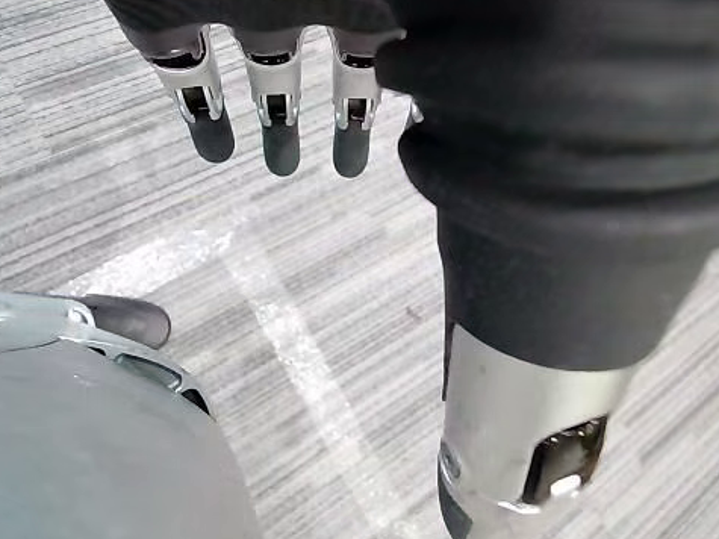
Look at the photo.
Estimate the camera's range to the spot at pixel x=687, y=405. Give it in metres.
0.813 m
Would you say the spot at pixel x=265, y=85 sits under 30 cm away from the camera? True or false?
True
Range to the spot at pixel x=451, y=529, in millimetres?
96 mm
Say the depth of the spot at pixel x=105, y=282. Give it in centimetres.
50.9 cm
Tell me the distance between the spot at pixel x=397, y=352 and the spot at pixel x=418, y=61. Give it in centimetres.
58.9 cm
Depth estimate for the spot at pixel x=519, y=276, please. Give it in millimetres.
65 mm
